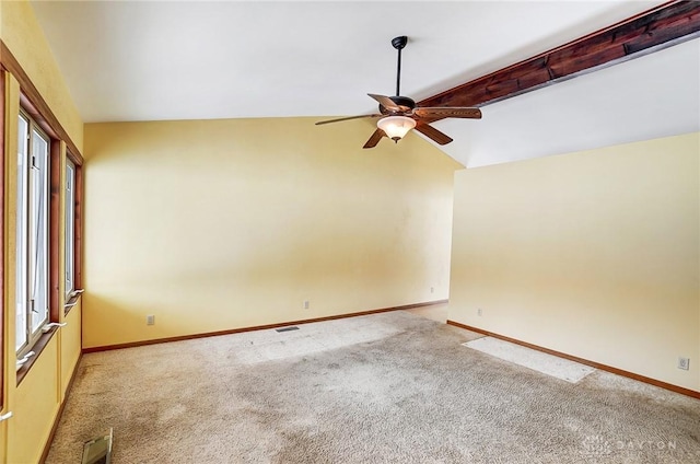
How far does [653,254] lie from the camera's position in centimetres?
343

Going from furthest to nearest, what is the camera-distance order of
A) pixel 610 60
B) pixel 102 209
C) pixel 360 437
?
pixel 102 209
pixel 610 60
pixel 360 437

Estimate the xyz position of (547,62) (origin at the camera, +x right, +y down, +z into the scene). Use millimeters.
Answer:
(1842, -1576, 3260)

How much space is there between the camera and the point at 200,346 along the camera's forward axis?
4.15 meters

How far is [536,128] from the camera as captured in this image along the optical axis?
15.4 ft

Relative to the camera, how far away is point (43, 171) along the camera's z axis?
8.39ft

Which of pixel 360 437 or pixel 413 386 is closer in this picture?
pixel 360 437

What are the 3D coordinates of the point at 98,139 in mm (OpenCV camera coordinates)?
(-2778, -1023, 3867)

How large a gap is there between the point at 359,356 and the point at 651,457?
2.50 m

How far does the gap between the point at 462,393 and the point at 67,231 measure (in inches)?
160

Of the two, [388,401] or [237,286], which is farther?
[237,286]

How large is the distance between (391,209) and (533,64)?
3.21 metres

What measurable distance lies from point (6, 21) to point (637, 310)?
509 cm

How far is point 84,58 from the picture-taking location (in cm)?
242

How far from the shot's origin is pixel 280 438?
237 cm

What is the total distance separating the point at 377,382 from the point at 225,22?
3126 millimetres

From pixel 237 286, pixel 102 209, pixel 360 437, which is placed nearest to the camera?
pixel 360 437

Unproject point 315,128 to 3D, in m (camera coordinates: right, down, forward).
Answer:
(-0.52, -1.57, 5.29)

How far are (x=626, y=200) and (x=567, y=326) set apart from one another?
5.04ft

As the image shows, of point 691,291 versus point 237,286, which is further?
point 237,286

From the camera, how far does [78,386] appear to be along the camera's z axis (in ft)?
10.0

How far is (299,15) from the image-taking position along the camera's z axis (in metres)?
2.36

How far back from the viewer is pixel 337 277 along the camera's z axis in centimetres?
557
